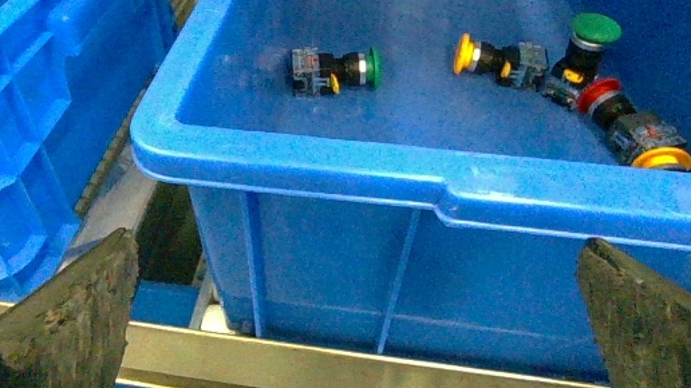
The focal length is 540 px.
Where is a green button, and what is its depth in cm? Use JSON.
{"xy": [592, 27], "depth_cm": 46.4}
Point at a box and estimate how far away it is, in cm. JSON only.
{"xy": [411, 217], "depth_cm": 21.0}
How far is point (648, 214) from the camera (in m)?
0.17
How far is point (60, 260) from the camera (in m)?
0.35
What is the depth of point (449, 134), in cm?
46.0
